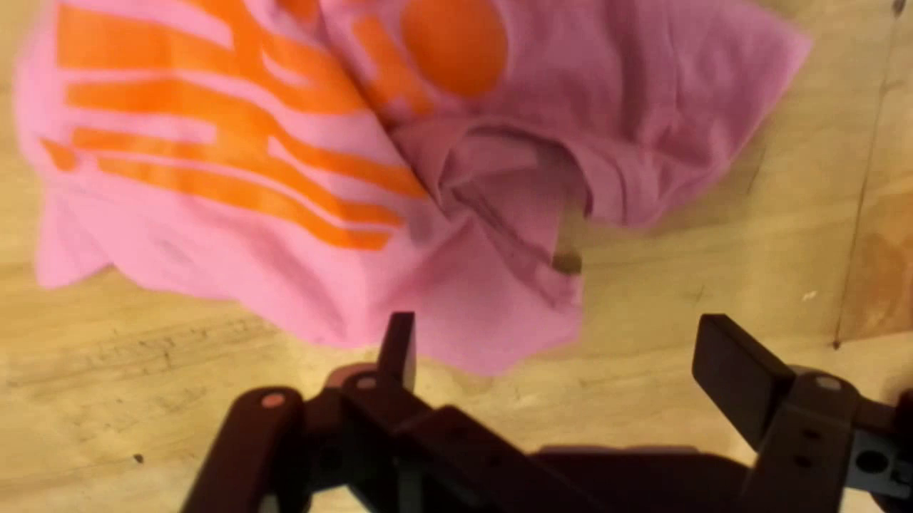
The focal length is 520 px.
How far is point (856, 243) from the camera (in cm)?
23.3
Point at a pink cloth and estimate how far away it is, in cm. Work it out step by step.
Position in the image: (223, 154)
Edges: (45, 187), (707, 187)
Apparent span = 707 - 45 = 662 px
Real span: about 26.6 cm
Distance = focal length * real span / apparent span = 520 * 26.6 / 662 = 20.9 cm
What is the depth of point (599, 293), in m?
0.240
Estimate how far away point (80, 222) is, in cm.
21.2
